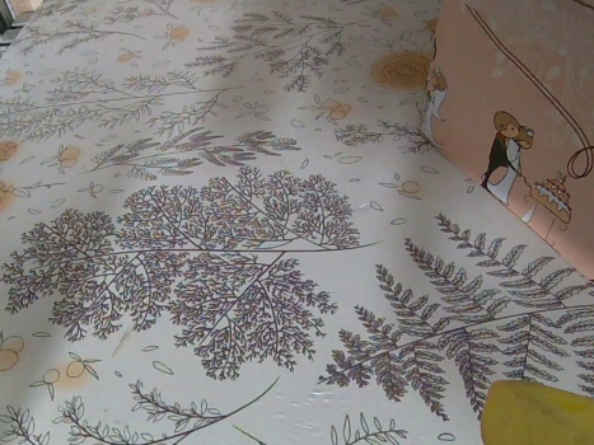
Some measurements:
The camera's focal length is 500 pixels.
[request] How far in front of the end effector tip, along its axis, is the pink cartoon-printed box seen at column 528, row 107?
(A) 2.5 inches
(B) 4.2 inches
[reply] (B) 4.2 inches
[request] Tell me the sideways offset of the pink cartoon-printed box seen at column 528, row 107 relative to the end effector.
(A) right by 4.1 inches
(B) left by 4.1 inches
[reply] (A) right by 4.1 inches
